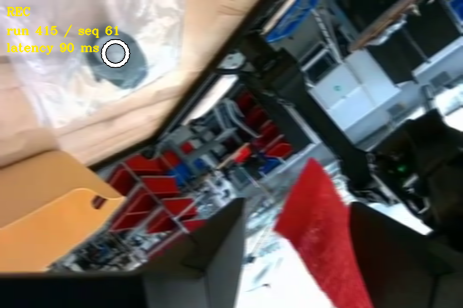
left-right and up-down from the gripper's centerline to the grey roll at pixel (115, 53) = left by 201 millimetres, then up by 57 millimetres
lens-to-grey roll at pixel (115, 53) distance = 345 millimetres
